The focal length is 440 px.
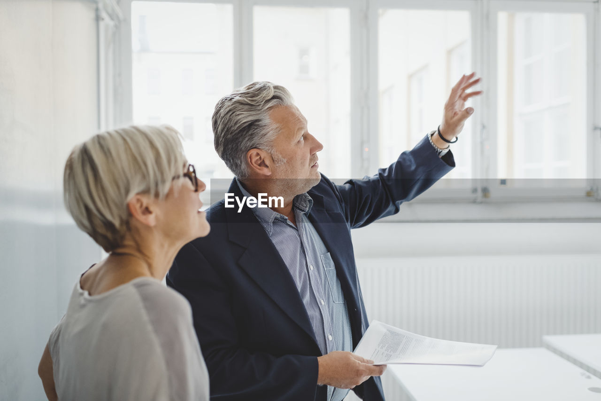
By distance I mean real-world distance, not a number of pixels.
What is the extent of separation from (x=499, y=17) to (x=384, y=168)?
6.85 ft

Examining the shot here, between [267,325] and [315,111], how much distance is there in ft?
6.36

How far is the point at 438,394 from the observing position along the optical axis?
1.32 metres

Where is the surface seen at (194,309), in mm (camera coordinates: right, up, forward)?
(-265, -271, 1091)

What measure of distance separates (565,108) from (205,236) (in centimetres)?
292

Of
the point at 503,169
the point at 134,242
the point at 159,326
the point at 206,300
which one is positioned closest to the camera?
the point at 159,326

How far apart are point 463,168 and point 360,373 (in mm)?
2269

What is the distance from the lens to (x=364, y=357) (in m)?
1.08

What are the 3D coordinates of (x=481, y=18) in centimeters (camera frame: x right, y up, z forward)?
(118, 118, 284)

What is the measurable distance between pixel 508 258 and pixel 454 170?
73 centimetres

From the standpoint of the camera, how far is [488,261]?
8.37ft

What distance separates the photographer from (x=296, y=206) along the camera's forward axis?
52.6 inches

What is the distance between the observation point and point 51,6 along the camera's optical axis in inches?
58.6

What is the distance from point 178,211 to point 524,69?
301 centimetres

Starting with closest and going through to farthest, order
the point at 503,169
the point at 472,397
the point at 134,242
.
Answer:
the point at 134,242 → the point at 472,397 → the point at 503,169

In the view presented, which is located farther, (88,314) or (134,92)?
(134,92)

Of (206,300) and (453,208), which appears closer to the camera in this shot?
(206,300)

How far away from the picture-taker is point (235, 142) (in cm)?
122

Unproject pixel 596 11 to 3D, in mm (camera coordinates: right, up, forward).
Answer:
(1990, 1268, 2943)

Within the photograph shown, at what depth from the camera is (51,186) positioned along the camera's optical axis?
56.4 inches

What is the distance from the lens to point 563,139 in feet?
10.0

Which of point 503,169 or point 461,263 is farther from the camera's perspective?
point 503,169

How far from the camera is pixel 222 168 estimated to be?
9.18 feet
